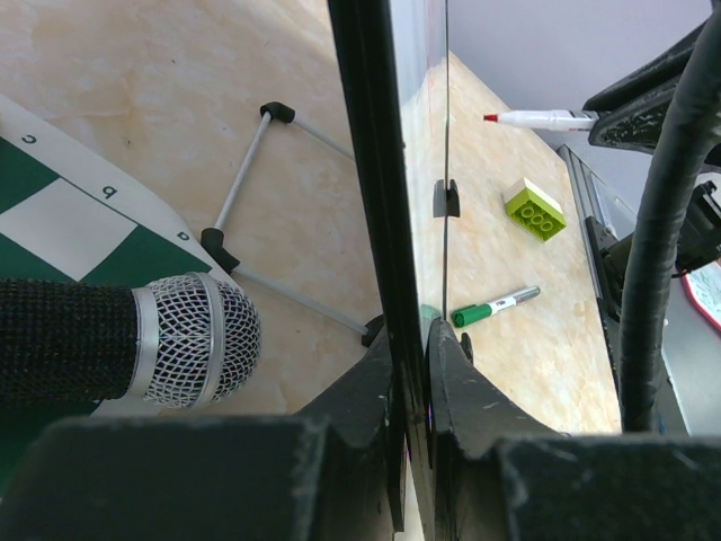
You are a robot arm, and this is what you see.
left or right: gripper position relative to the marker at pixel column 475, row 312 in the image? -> left
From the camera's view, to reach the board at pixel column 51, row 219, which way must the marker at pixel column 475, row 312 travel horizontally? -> left
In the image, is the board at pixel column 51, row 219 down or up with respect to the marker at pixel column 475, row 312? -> up
